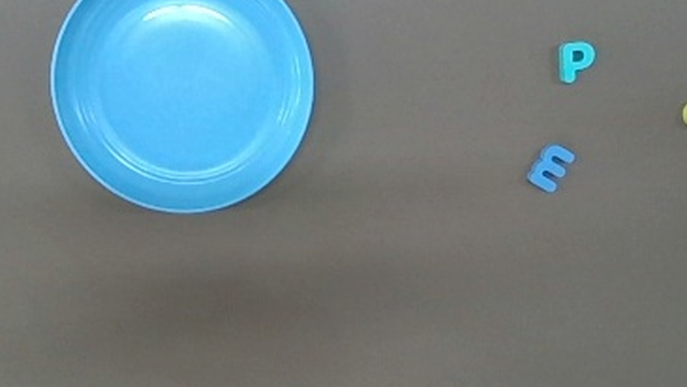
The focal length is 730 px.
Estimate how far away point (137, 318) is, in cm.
60.7
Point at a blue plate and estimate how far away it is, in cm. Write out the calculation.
Position in the image: (183, 70)
Edges: (51, 81), (312, 81)
Apparent size = 312 − 51 = 261 px
Actual size ≈ 19.7 cm
Distance = focal length × actual size / apparent size = 730 × 19.7 / 261 = 55.1 cm
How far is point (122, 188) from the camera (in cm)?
56.5
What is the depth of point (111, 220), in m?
0.592
